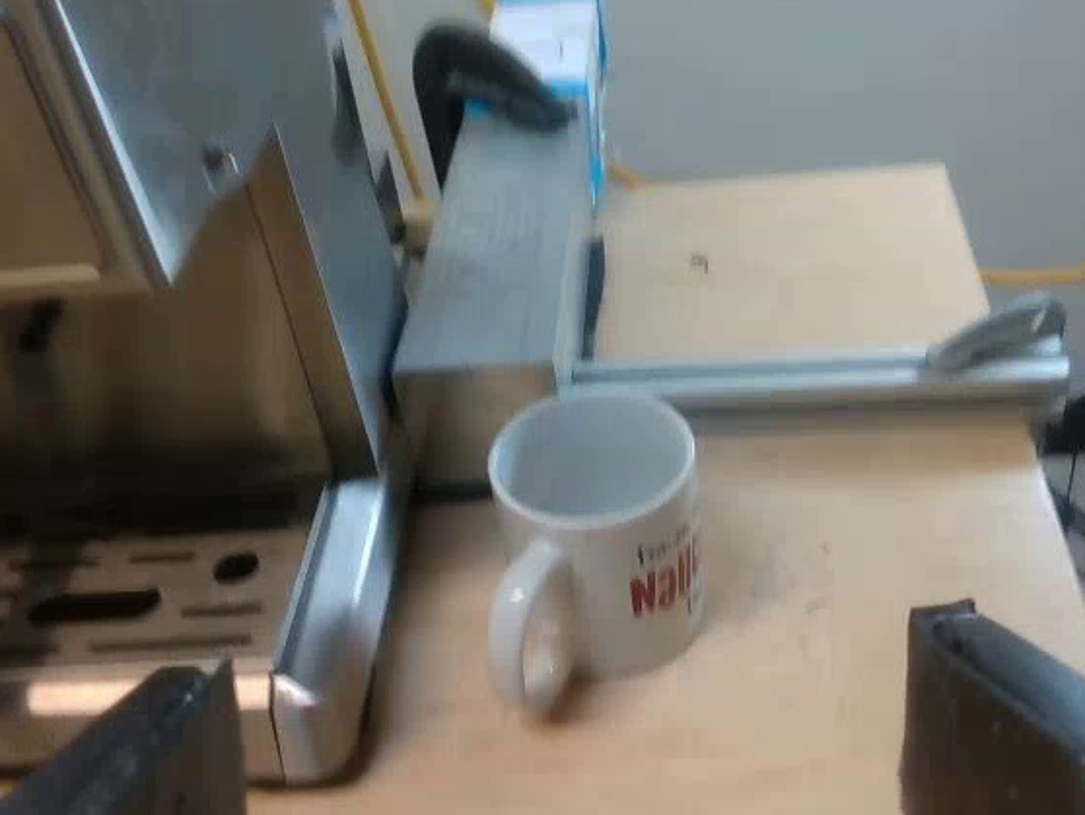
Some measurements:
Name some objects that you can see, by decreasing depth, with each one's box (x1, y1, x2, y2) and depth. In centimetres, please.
1. metal clamp bar: [572, 337, 1069, 414]; 57.4 cm
2. white mug: [488, 395, 704, 712]; 52.0 cm

